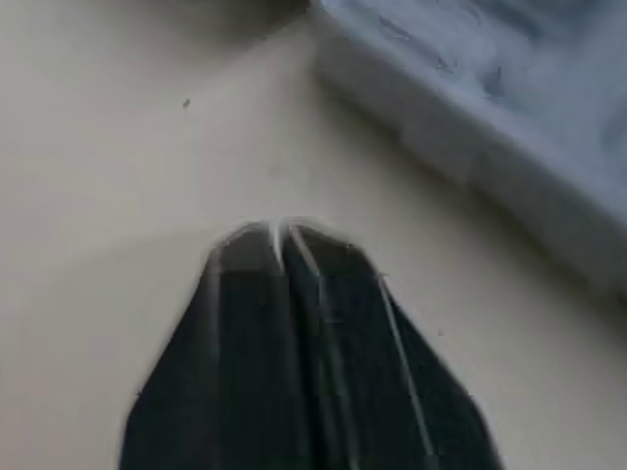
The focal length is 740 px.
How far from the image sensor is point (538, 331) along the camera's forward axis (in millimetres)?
115

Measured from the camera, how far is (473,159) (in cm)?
12.6

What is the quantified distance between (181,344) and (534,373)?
0.065 metres

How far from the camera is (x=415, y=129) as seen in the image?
13.0cm

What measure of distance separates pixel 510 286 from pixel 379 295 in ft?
0.173

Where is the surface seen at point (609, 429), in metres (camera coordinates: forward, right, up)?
(0.109, 0.043, -0.029)

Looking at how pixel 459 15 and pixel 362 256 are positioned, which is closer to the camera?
pixel 362 256

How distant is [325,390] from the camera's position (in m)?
0.062

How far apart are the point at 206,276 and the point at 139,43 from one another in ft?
0.267

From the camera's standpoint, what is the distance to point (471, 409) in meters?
0.066

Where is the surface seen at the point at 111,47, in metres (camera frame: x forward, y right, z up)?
(0.141, -0.040, 0.037)

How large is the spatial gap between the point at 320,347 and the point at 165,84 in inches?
3.40

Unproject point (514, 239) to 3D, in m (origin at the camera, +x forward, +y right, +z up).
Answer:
(0.123, 0.033, -0.001)

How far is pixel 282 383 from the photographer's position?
6.2 centimetres

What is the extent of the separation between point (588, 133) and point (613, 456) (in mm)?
52

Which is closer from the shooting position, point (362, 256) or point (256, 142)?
point (362, 256)

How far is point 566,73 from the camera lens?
0.423ft

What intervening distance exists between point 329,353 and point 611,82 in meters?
0.087

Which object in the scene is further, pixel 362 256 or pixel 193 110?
pixel 193 110

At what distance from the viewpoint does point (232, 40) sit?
0.140m

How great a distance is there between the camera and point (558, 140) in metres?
0.121
